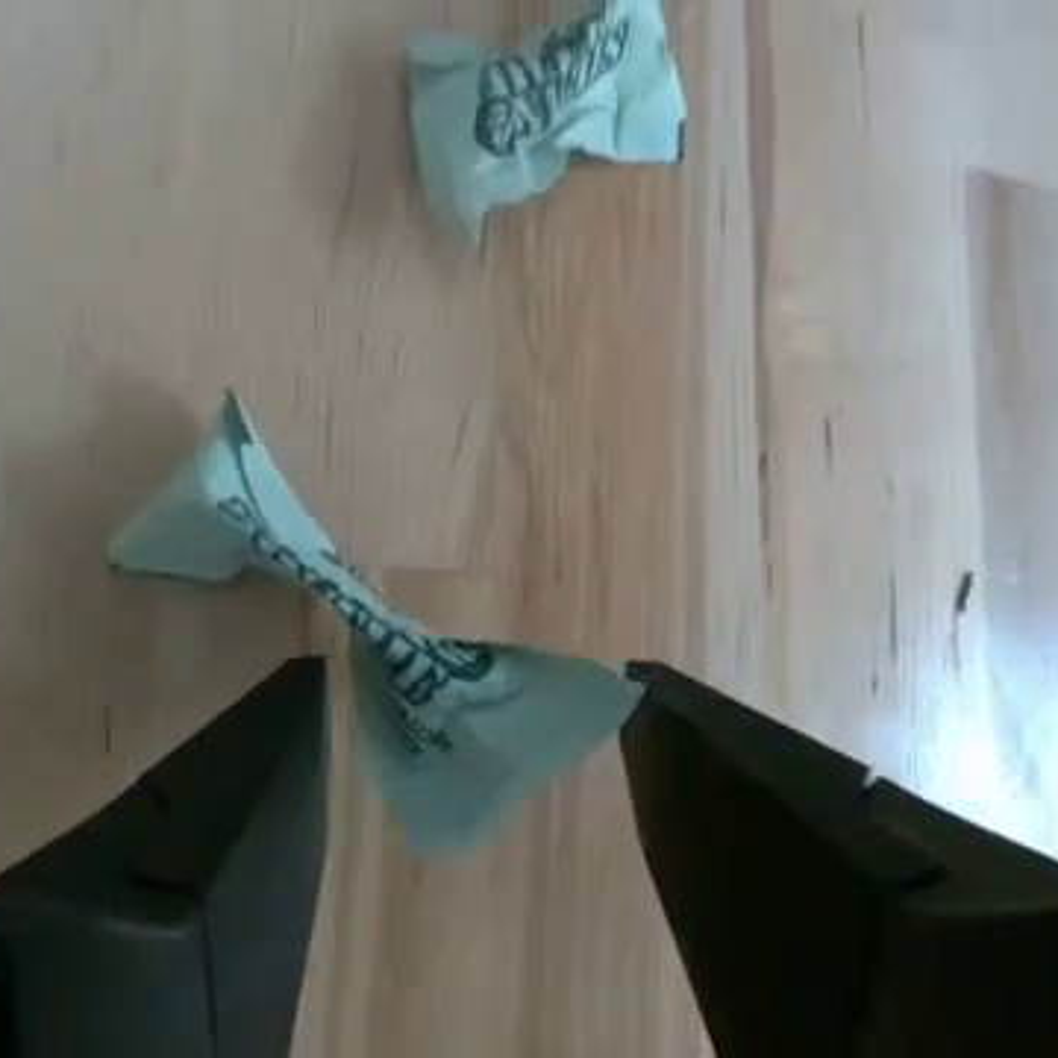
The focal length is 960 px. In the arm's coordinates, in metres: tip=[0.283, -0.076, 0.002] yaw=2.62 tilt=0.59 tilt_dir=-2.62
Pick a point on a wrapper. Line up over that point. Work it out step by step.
Wrapper: pixel (380, 636)
Spot straight below the gripper: (493, 693)
Gap right in the image ≈ -0.014 m
Gap up in the image ≈ 0.006 m
Image right, in the arm's axes = (cos(yaw), sin(yaw)) = (cos(2.62), sin(2.62)) = (-0.867, 0.498)
Image up, in the arm's axes = (-sin(yaw), cos(yaw)) = (-0.498, -0.867)
Move = gap right * image right + gap up * image up = -0.014 * (-0.867, 0.498) + 0.006 * (-0.498, -0.867) = (0.009, -0.012) m
Goal = tip + move = (0.283, -0.076) + (0.009, -0.012) = (0.292, -0.088) m
Length of the move = sqrt(0.009^2 + (-0.012)^2) = 0.015 m
Already lined up (within 0.02 m)? 0.015 < 0.02, so yes
